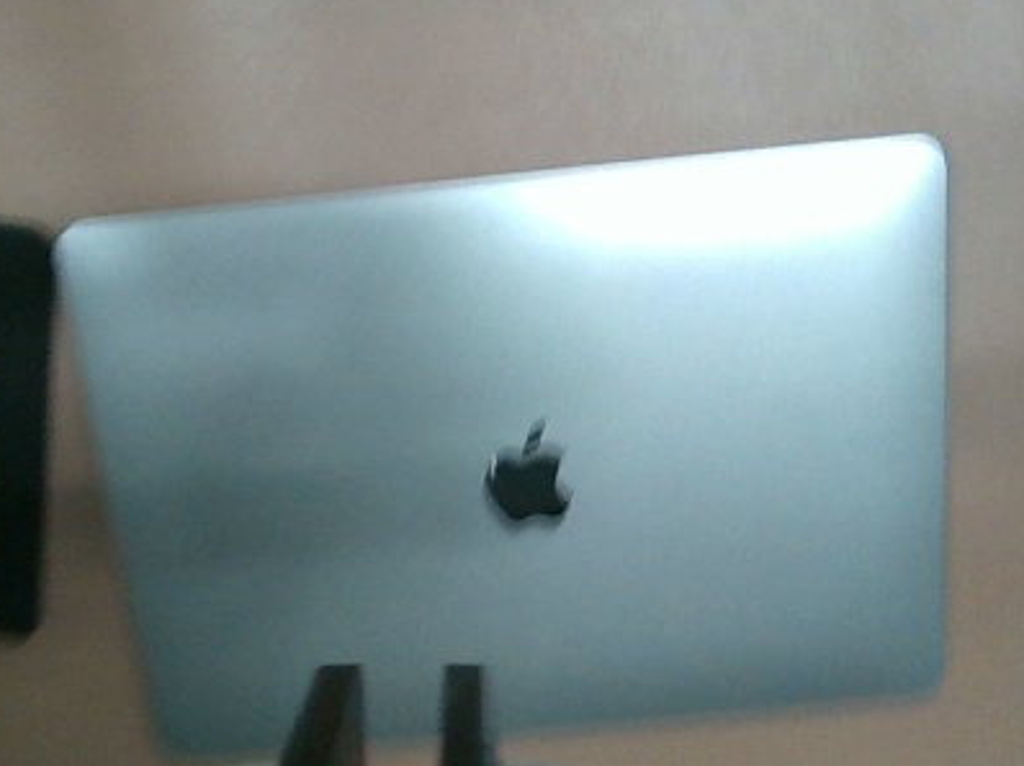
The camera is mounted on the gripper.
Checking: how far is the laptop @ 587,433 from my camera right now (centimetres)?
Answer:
approx. 35.5 cm
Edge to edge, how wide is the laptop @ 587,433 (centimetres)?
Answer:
approx. 20.8 cm
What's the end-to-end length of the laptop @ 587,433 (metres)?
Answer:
approx. 0.302 m
